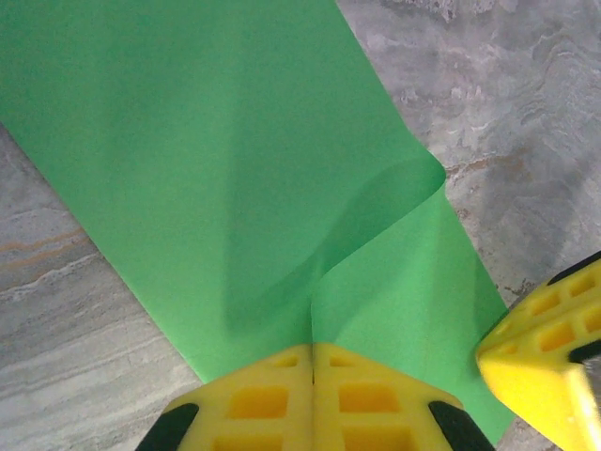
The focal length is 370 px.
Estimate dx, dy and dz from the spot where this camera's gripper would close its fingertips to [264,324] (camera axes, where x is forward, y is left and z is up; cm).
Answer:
(0.8, 1.2, 0.8)

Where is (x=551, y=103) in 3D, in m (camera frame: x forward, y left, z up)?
(0.158, -0.107, 0.053)

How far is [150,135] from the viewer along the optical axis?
0.093 metres

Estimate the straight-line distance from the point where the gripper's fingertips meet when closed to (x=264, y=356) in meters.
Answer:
0.014

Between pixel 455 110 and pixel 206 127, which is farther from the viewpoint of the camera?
pixel 455 110

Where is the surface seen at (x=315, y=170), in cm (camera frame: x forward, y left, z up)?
(11.0, -0.3, 1.7)

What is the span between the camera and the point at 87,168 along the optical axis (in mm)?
87

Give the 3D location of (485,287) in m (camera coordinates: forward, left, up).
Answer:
(0.134, -0.066, -0.023)

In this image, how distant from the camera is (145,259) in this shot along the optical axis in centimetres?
9.1

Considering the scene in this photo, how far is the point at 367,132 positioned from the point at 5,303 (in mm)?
105

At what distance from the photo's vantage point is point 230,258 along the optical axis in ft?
0.323

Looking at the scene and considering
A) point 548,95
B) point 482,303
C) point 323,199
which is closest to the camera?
point 323,199

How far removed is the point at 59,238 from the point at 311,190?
0.213 ft

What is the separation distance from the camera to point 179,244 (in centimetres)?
9.4

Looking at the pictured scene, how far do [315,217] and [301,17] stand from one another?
0.062 meters

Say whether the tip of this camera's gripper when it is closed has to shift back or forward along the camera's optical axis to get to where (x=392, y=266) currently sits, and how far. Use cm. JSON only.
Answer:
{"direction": "forward", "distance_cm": 2.5}

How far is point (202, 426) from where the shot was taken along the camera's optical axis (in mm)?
57

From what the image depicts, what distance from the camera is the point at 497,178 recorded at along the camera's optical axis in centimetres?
14.2

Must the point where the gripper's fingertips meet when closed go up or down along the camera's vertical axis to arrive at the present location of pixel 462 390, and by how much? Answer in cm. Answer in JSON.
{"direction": "down", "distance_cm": 2.2}

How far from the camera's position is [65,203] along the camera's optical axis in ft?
0.280

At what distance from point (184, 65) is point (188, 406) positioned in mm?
82

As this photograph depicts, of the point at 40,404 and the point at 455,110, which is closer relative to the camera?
the point at 40,404

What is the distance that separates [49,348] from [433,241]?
0.369 feet

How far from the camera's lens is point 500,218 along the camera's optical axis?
141mm

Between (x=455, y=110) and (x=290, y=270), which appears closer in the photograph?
(x=290, y=270)

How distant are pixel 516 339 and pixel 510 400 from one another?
20 millimetres

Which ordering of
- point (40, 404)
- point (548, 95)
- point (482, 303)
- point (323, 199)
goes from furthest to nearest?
point (548, 95) > point (482, 303) > point (323, 199) > point (40, 404)
